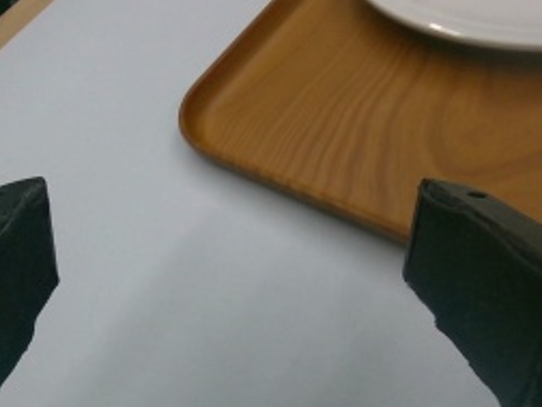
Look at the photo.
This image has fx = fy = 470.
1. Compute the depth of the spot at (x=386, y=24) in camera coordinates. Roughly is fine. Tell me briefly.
Around 25 cm.
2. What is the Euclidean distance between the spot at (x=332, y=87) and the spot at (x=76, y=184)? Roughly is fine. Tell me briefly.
roughly 14 cm
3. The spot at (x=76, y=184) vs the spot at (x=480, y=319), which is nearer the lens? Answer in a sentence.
The spot at (x=480, y=319) is closest.
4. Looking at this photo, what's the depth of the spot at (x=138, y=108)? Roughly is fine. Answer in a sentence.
That's 26 cm.
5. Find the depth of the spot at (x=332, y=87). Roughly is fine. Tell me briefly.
23 cm, roughly.
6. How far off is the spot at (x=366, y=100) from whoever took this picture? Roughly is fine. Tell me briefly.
22 cm.
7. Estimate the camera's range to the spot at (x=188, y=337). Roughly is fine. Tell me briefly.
Approximately 17 cm.
